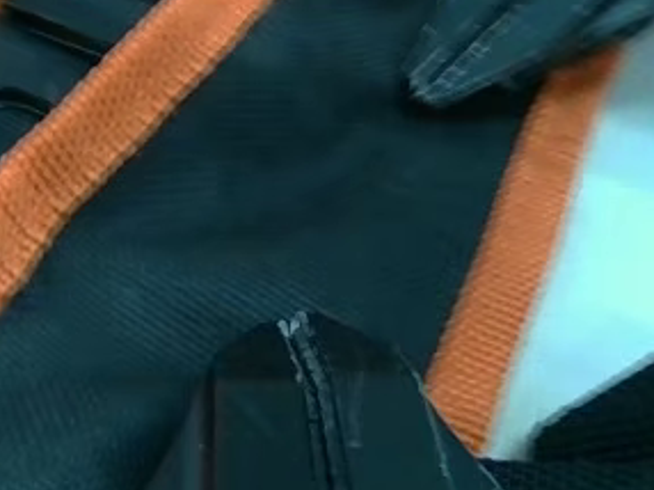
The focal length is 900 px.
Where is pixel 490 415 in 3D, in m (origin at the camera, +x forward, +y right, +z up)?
(0.109, 0.019, -0.020)

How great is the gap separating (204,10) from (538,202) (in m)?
0.057

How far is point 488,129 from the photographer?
0.462 feet

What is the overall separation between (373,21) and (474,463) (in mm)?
91

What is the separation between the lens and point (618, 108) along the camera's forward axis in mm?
155

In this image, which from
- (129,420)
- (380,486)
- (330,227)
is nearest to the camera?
(380,486)

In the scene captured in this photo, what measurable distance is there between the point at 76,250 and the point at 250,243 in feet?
0.071

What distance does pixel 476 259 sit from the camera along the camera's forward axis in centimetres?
12.3

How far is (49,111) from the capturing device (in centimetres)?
12.1

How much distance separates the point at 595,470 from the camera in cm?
9.5

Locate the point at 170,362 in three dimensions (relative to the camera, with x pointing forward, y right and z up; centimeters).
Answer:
(9.7, -1.7, -1.3)

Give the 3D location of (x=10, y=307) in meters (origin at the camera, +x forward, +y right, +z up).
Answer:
(0.099, -0.036, -0.007)

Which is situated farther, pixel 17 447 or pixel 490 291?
pixel 490 291

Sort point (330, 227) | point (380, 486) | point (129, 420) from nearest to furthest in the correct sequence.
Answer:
point (380, 486) → point (129, 420) → point (330, 227)

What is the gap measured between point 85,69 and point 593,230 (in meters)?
0.077

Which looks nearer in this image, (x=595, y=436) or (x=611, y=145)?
(x=595, y=436)

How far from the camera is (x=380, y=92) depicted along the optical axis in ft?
0.449

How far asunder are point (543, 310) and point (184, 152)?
0.171 feet

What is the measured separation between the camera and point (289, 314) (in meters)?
0.107

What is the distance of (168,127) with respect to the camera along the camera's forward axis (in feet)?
0.403

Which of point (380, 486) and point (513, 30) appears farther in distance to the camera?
point (513, 30)

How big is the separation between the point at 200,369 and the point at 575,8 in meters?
0.077

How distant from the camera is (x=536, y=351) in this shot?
0.389 ft
